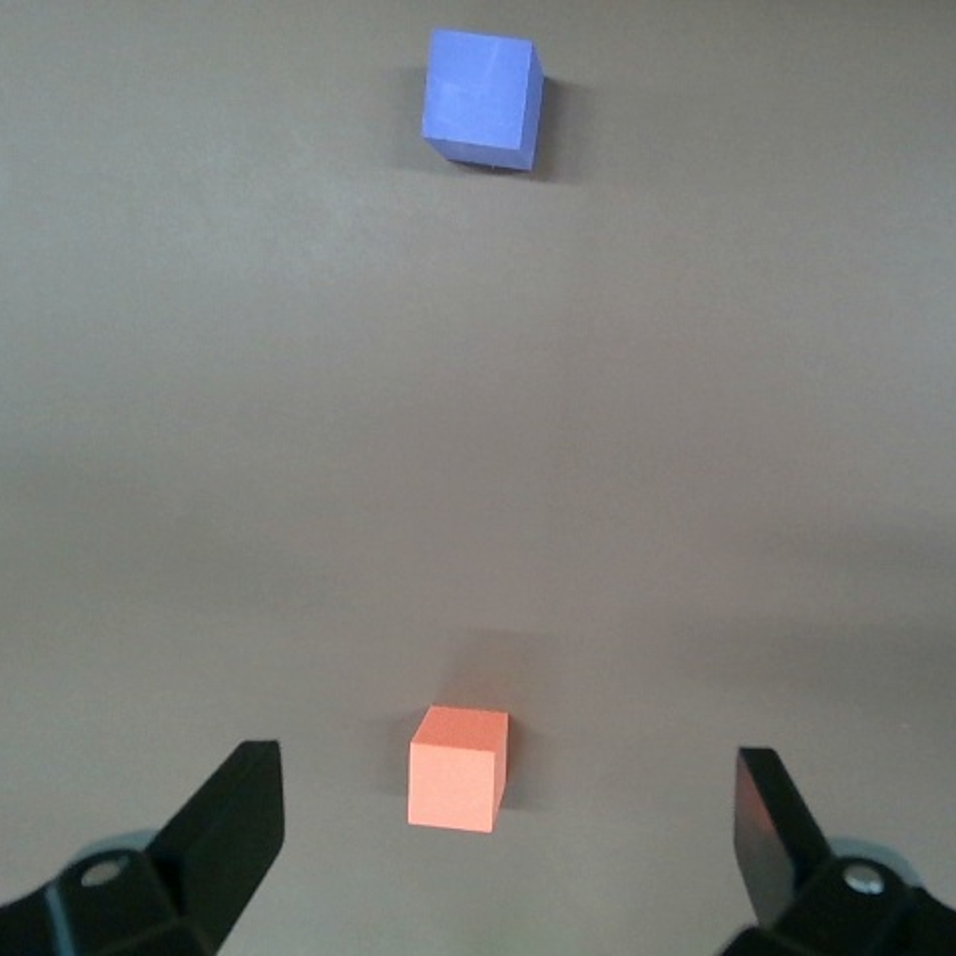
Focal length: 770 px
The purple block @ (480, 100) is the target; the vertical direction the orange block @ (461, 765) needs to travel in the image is up.
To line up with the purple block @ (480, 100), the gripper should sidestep left.
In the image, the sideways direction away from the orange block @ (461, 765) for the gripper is right.
